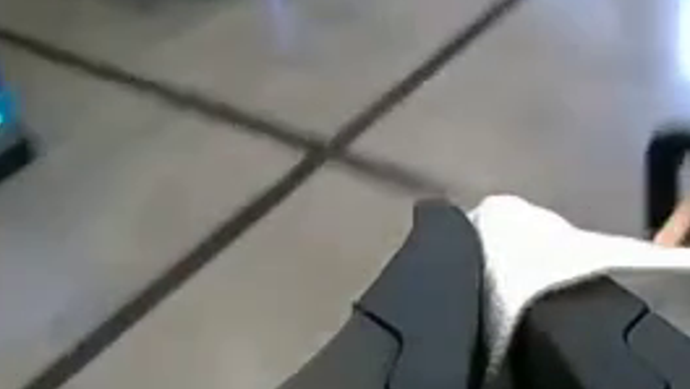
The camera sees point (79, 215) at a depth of 2.40 m.
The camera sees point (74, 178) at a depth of 2.55 m.
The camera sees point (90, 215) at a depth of 2.39 m.
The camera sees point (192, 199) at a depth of 2.35 m.
